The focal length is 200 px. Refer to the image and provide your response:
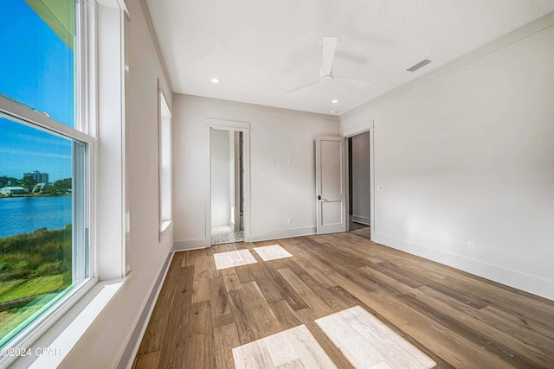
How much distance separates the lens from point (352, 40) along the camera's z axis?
2344mm

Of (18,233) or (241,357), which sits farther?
(241,357)

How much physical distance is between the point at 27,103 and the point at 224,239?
12.9ft

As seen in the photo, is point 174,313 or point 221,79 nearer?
point 174,313

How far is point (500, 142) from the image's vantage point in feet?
8.03

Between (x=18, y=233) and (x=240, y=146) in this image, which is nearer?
(x=18, y=233)

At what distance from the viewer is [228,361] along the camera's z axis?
1389 mm

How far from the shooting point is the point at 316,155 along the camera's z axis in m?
4.77

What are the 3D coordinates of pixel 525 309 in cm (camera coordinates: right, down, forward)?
(236, 119, 194)

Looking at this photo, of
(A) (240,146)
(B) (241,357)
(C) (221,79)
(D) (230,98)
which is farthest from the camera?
(A) (240,146)

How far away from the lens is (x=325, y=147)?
4836mm

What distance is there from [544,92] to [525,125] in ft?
1.10

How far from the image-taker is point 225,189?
589 cm

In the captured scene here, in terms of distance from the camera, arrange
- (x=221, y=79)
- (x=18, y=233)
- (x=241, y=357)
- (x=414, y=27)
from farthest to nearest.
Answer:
(x=221, y=79)
(x=414, y=27)
(x=241, y=357)
(x=18, y=233)

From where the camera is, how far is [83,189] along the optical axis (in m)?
1.17

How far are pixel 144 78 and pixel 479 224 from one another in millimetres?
4154

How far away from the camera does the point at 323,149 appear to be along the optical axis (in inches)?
190

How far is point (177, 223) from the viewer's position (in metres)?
3.74

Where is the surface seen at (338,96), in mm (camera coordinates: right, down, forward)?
(1185, -1690, 3918)

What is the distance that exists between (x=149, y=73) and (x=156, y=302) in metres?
2.32

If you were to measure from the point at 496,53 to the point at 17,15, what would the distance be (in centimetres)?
406

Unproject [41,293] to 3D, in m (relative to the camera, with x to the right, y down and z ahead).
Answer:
(-1.01, 0.47, 0.88)

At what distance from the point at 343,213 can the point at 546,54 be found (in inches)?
148
